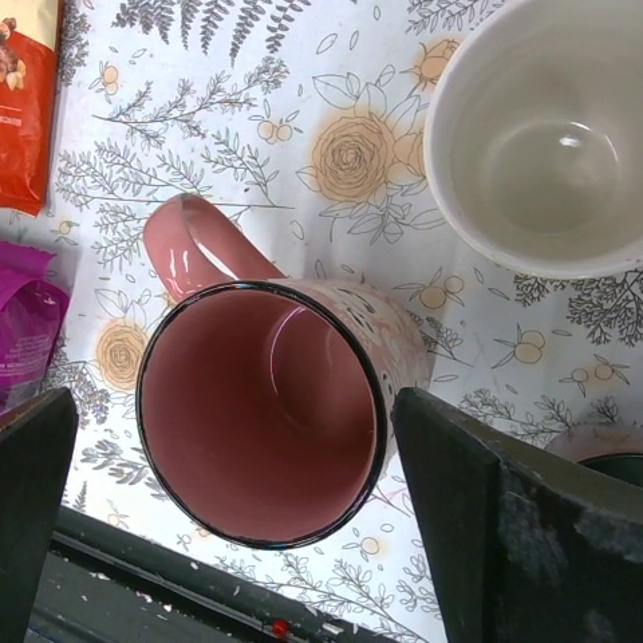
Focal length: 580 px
Suppose the white mug at (596, 123) is pushed on its left side, camera view. Does it slide toward the pink mug at (280, 362)?
No.
If we keep only the pixel columns to the right of the white mug at (596, 123)'s center, is the pink mug at (280, 362)'s center kept?
No.
